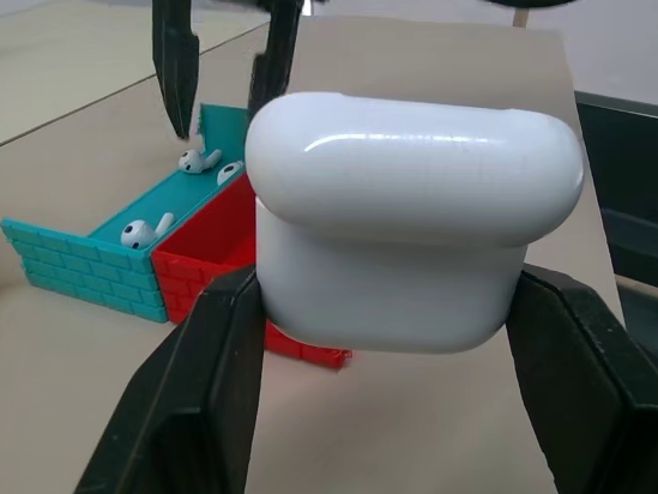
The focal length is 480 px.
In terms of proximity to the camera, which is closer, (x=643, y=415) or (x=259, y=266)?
(x=643, y=415)

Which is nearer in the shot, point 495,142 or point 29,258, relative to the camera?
point 495,142

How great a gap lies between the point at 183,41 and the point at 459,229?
184 millimetres

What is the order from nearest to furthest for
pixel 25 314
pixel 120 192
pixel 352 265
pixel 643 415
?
1. pixel 643 415
2. pixel 352 265
3. pixel 25 314
4. pixel 120 192

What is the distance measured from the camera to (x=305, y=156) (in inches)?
2.61

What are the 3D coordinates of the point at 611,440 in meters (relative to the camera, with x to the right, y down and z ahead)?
(0.037, 0.025, 0.060)

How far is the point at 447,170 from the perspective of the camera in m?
0.07

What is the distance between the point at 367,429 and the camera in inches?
5.45

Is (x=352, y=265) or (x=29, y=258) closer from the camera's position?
(x=352, y=265)

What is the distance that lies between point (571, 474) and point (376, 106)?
62 mm

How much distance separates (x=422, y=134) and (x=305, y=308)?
1.50 inches

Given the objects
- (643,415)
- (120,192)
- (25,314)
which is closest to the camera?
(643,415)

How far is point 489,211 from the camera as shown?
2.67 inches

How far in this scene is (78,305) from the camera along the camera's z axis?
7.50 inches

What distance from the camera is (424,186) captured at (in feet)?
0.22

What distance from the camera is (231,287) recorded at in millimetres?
84

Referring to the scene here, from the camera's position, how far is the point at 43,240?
182mm

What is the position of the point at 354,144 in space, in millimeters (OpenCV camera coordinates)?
(3, -14, 66)

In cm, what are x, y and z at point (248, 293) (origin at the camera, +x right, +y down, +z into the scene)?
(-1.4, 0.8, 8.5)

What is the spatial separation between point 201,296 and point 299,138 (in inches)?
1.27

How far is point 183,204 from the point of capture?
24.7 cm

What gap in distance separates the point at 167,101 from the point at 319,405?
166mm

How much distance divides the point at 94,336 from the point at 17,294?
49 mm
